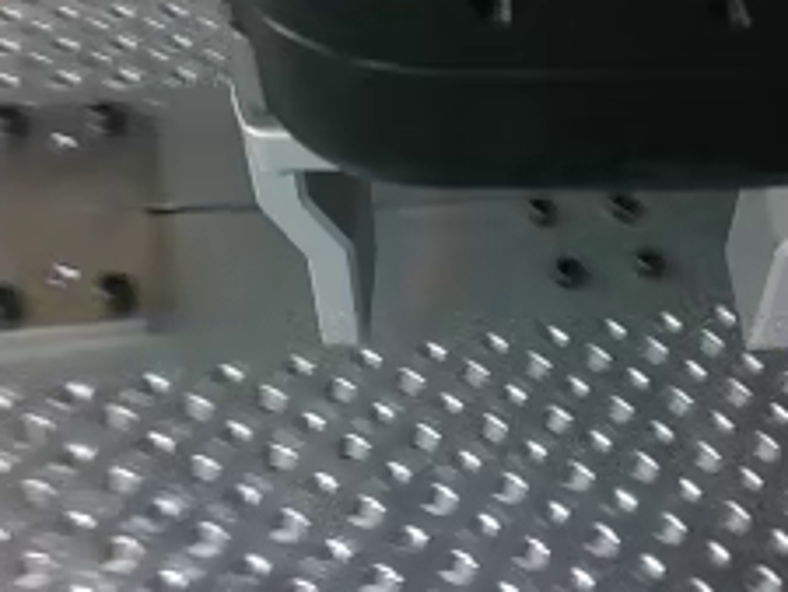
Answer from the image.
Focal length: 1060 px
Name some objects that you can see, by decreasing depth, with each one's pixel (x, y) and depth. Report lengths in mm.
- black bolt: [625, 208]; 379 mm
- black bolt: [649, 264]; 361 mm
- black bolt: [106, 117]; 357 mm
- black bolt: [569, 274]; 351 mm
- black bolt: [117, 292]; 309 mm

